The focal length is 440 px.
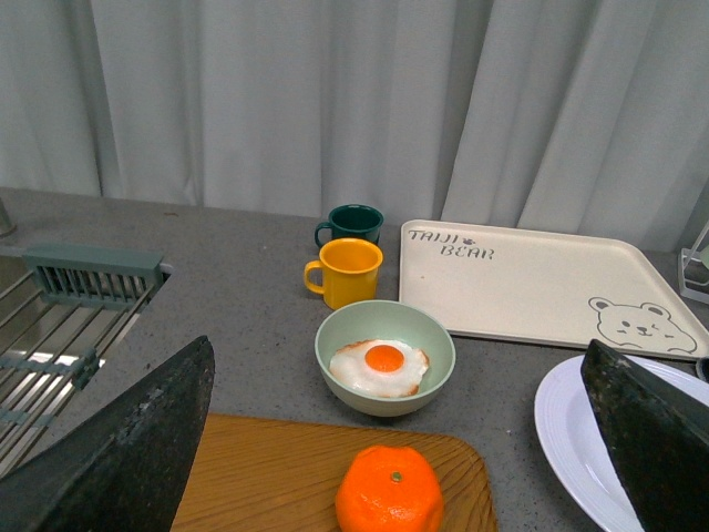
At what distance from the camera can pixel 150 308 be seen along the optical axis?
54.4 centimetres

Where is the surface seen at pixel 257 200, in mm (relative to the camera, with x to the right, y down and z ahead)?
(-166, -125, 762)

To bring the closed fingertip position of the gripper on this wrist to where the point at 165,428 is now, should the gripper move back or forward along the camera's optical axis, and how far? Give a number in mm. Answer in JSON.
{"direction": "back", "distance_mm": 24}

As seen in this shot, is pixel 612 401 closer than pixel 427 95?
Yes

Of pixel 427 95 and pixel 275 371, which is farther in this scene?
pixel 427 95

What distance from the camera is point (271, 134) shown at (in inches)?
27.30

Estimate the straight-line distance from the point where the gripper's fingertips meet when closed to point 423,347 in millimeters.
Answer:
378

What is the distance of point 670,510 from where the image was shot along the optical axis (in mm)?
76

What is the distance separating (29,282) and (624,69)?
886 millimetres

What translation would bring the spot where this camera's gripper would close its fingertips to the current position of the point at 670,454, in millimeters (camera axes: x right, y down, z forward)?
(44, 13, -27)

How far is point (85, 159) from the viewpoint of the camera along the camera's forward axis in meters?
0.76

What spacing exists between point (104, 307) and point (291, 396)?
36.9 centimetres

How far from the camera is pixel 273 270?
2.054 feet

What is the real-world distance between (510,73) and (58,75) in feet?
2.21

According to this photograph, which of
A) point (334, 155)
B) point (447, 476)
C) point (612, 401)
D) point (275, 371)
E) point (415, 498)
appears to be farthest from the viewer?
point (334, 155)

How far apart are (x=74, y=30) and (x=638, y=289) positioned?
3.001 ft

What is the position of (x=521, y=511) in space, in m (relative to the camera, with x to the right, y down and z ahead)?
(0.136, 0.194, 0.356)

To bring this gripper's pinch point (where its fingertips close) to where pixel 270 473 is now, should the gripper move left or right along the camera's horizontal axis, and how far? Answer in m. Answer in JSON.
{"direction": "left", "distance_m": 0.077}

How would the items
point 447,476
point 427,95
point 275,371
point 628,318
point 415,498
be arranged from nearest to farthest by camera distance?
point 415,498 < point 447,476 < point 275,371 < point 628,318 < point 427,95

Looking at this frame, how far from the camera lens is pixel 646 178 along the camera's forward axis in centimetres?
66.1

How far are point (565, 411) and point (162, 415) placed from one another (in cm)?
41.5

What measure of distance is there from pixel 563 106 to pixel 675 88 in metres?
0.14

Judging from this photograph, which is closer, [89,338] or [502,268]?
[89,338]

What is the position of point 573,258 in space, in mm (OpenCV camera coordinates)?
(345, -22, 692)

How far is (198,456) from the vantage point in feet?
1.20

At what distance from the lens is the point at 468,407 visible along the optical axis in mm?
442

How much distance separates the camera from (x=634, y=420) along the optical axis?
8.3 centimetres
